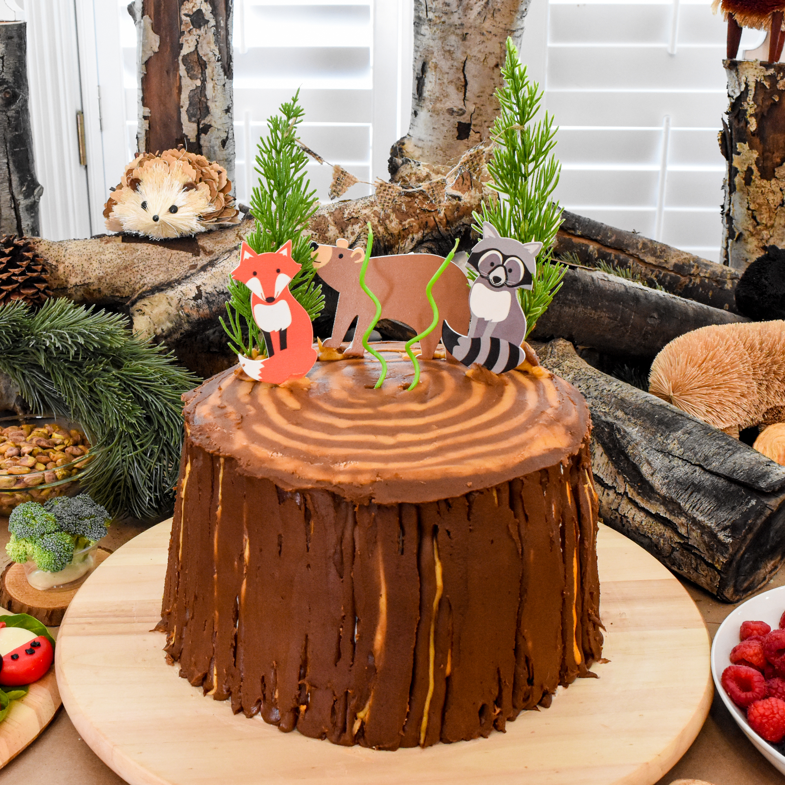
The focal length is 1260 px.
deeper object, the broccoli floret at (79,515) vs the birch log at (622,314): The birch log.
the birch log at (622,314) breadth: 0.06 meters.
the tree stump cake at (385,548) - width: 0.21 meters.
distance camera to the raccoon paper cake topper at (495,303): 0.66 meters.
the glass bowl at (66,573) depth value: 0.76 meters.
